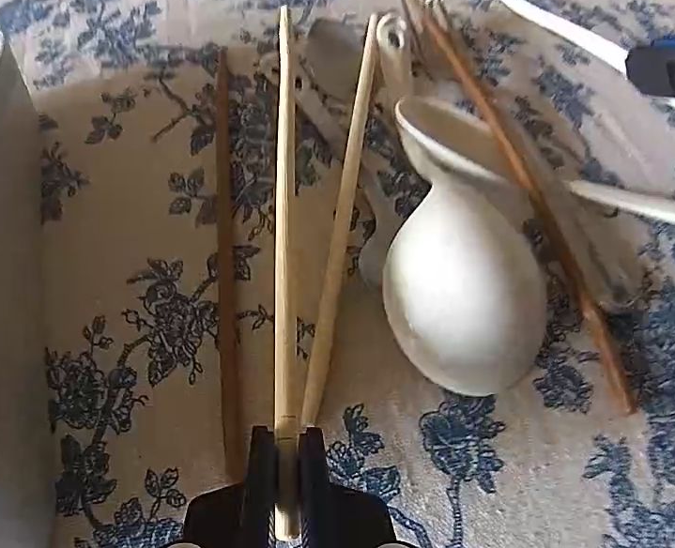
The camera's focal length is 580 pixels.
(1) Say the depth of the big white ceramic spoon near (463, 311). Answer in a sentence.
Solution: The depth of the big white ceramic spoon near (463, 311) is 15.3 cm.
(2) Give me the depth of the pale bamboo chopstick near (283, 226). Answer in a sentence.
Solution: Looking through the camera, the pale bamboo chopstick near (283, 226) is about 16.4 cm away.
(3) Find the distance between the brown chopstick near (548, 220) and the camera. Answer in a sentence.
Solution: The estimated depth of the brown chopstick near (548, 220) from the camera is 18.9 cm.
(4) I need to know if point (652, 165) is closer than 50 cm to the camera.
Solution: yes
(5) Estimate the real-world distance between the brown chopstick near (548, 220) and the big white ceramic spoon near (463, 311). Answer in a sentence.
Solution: The real-world distance between the brown chopstick near (548, 220) and the big white ceramic spoon near (463, 311) is approximately 6.0 cm.
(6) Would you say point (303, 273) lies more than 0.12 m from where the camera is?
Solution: yes
